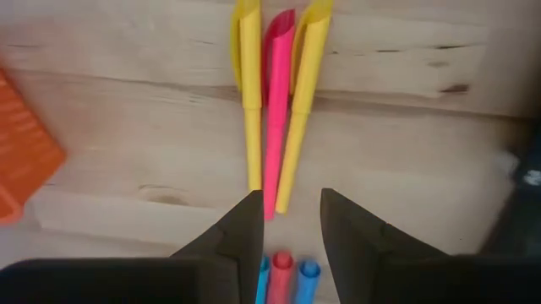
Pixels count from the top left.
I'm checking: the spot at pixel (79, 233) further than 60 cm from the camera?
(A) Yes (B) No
(B) No

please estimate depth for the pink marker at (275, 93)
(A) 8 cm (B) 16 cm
(B) 16 cm

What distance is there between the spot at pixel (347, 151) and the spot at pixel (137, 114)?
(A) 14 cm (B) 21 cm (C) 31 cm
(A) 14 cm

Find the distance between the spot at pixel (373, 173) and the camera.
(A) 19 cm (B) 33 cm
(A) 19 cm

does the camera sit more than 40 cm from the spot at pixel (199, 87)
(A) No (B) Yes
(A) No

